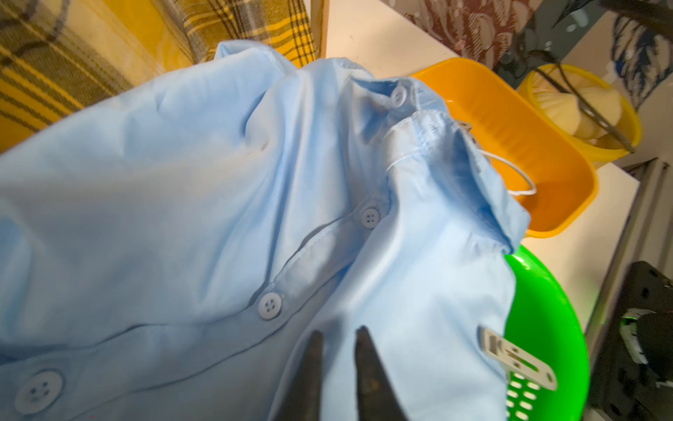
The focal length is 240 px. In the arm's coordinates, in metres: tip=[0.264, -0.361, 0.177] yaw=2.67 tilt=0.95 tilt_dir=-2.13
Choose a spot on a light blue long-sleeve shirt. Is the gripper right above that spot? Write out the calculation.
Light blue long-sleeve shirt: at (258, 202)
Going straight down, the gripper lands at: (335, 339)
Gap right in the picture ≈ -0.047 m
Gap up in the picture ≈ 0.074 m
Picture right, in the arm's axes = (cos(yaw), sin(yaw)) = (cos(2.67), sin(2.67)) = (-0.891, 0.454)
Picture up, in the arm's axes = (-sin(yaw), cos(yaw)) = (-0.454, -0.891)
Move = gap right × picture right + gap up × picture up = -0.047 × (-0.891, 0.454) + 0.074 × (-0.454, -0.891) = (0.008, -0.087) m
New position = tip + move = (0.264, -0.361) + (0.008, -0.087) = (0.272, -0.448) m
Length of the move = √(0.008² + (-0.087)²) = 0.087 m
Lined up (within 0.02 m)? 0.087 ≥ 0.02, so no
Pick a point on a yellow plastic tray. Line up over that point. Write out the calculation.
Yellow plastic tray: at (512, 132)
Going straight down, the gripper lands at: (335, 339)
Gap right in the picture ≈ 0.278 m
Gap up in the picture ≈ 0.247 m
Picture right, in the arm's axes = (cos(yaw), sin(yaw)) = (cos(2.67), sin(2.67)) = (-0.891, 0.454)
Picture up, in the arm's axes = (-sin(yaw), cos(yaw)) = (-0.454, -0.891)
Move = gap right × picture right + gap up × picture up = 0.278 × (-0.891, 0.454) + 0.247 × (-0.454, -0.891) = (-0.360, -0.094) m
New position = tip + move = (0.264, -0.361) + (-0.360, -0.094) = (-0.096, -0.455) m
Length of the move = √((-0.360)² + (-0.094)²) = 0.372 m
Lined up before moving (within 0.02 m)? 0.372 ≥ 0.02, so no
